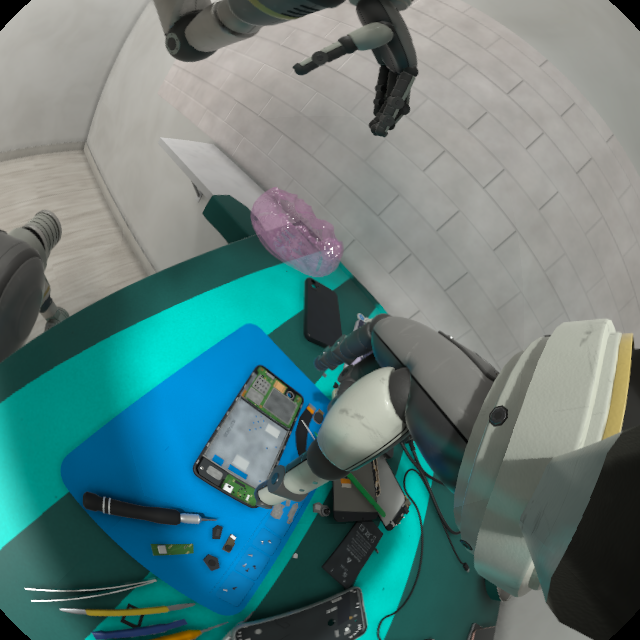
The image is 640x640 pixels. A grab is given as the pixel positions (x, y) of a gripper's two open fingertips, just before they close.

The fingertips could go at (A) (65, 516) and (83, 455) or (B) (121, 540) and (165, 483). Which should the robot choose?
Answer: B

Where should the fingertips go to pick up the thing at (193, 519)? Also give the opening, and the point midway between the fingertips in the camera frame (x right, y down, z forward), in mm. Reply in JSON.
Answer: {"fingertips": [[148, 492], [148, 533]], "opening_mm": 35, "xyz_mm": [-135, 152, 132]}

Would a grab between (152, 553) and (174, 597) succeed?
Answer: No

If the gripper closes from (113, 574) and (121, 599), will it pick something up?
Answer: Yes

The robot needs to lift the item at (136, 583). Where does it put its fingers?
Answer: [[81, 573], [98, 607]]

